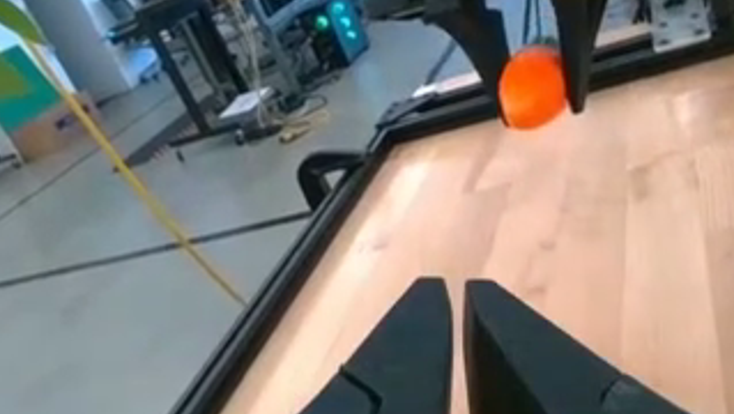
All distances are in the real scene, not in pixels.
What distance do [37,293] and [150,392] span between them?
155.6 cm

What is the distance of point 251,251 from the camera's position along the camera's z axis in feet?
9.76

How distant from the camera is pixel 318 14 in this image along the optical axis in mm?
5025

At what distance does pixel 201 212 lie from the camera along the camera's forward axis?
144.56 inches

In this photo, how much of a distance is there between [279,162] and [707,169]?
344.6 centimetres

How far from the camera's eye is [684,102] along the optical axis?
1.927ft

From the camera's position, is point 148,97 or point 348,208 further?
point 148,97

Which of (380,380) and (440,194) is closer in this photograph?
(380,380)

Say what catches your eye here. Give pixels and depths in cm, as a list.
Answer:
- table (571, 251): 47.3 cm

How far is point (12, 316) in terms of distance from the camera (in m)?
3.48

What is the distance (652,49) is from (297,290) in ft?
1.28

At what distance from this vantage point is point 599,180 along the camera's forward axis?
538 mm

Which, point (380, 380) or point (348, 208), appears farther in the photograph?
point (348, 208)

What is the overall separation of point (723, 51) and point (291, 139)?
3.53 meters

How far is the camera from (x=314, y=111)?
4388 millimetres

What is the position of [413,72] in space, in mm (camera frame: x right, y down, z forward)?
(262, -756, 4168)

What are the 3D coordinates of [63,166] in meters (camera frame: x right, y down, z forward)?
(-2.276, -0.304, 5.660)

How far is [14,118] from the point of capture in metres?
6.00
